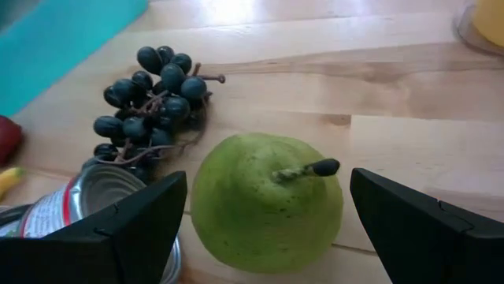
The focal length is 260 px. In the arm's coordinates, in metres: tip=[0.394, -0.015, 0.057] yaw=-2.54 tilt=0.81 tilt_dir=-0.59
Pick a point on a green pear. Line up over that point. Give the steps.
Green pear: pixel (264, 207)
Going straight down, the gripper lands at: (275, 183)
Offset right in the image ≈ -0.001 m
Offset up in the image ≈ -0.012 m
Image right, in the arm's axes = (cos(yaw), sin(yaw)) = (cos(-2.54), sin(-2.54)) = (-0.824, -0.566)
Image up, in the arm's axes = (-sin(yaw), cos(yaw)) = (0.566, -0.824)
Move = offset right · image right + offset up · image up = -0.001 · (-0.824, -0.566) + (-0.012) · (0.566, -0.824) = (-0.006, 0.010) m
Target = tip + move = (0.394, -0.015) + (-0.006, 0.010) = (0.388, -0.005) m
Length of the move = √((-0.006)² + 0.010²) = 0.012 m
Lined up to begin with (within 0.02 m)? 0.012 < 0.02, so yes
